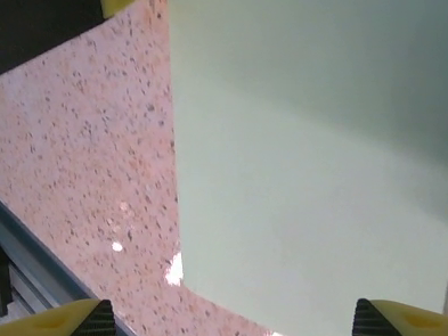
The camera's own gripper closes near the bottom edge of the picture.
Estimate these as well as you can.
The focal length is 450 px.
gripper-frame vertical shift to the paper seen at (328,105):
2.8 centimeters up
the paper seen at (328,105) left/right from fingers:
2.8 centimeters right
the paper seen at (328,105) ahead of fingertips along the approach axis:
5.4 centimeters
